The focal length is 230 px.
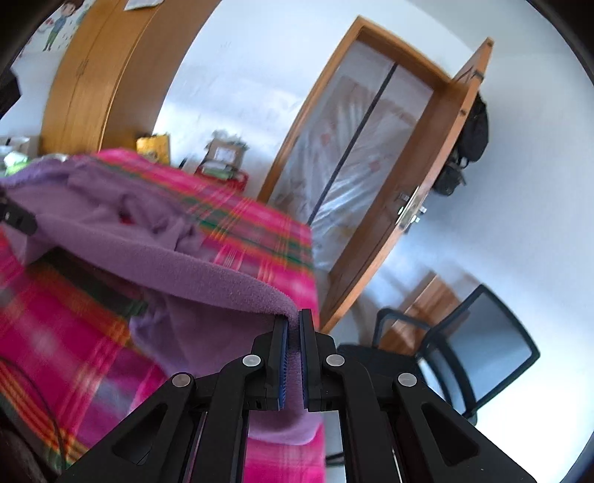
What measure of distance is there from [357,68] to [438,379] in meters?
2.080

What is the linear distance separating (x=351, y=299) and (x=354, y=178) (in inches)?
44.05

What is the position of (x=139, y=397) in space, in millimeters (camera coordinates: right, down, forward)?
(-140, 127, 139)

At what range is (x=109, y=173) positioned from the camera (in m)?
0.376

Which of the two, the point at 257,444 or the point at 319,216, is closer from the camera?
the point at 257,444

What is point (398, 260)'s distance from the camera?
4.683ft

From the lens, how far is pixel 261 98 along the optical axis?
121.1 centimetres

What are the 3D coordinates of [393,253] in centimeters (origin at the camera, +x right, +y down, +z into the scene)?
(67.1, -1.8, 149.4)

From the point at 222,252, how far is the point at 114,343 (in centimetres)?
25.2

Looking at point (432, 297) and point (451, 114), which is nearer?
point (451, 114)

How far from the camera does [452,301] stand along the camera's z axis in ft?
2.918

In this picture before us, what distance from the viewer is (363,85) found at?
1.368 meters

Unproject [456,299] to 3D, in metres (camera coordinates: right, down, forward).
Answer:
(0.752, 0.204, 0.872)

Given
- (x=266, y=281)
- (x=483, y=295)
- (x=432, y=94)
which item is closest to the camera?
(x=266, y=281)

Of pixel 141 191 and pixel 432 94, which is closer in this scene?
pixel 141 191

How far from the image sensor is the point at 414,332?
103.5 cm

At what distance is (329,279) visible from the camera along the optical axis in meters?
2.027

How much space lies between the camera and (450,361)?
69.6 centimetres

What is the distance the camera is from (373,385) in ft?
0.230

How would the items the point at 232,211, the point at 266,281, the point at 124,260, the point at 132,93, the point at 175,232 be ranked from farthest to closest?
the point at 132,93 > the point at 232,211 > the point at 266,281 > the point at 175,232 > the point at 124,260

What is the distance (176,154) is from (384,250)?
1470 millimetres

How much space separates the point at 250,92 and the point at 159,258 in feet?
4.931

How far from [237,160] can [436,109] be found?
4.723 ft
